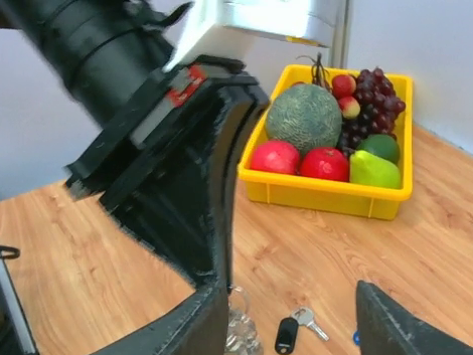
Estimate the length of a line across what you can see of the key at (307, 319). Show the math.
Actual size: about 4.9 cm
Edges: (297, 310), (328, 337)
Apparent size = sqrt((328 - 297)^2 + (337 - 310)^2) = 41 px
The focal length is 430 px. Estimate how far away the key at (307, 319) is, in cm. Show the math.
Depth = focal length * actual size / apparent size = 430 * 4.9 / 41 = 51.4 cm
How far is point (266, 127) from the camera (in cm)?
67.4
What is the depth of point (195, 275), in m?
0.25
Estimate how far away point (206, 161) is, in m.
0.21
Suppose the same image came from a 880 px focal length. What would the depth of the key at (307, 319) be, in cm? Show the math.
Depth = focal length * actual size / apparent size = 880 * 4.9 / 41 = 105.2 cm
